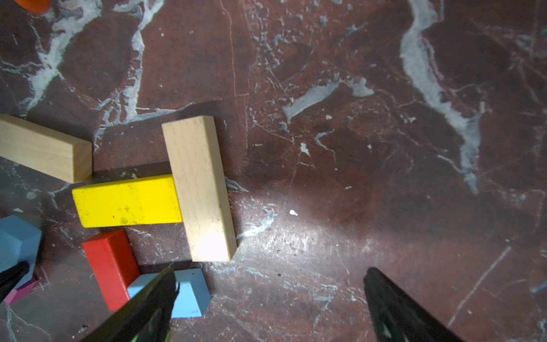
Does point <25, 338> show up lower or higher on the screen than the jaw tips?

In the picture, point <25, 338> appears lower than the jaw tips.

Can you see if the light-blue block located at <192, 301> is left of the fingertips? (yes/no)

Yes

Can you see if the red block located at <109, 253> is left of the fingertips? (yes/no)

Yes

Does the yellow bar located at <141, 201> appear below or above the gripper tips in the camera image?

In the camera image, the yellow bar located at <141, 201> is above the gripper tips.

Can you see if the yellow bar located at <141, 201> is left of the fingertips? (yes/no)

Yes

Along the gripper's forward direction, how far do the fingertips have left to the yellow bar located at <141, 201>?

Roughly 4.7 centimeters ahead of the tips.

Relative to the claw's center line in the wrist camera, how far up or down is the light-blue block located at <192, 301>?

Approximately 5.7 centimeters down.

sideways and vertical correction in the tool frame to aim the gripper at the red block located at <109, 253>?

You'd move 12.6 centimeters left and 3.6 centimeters down.

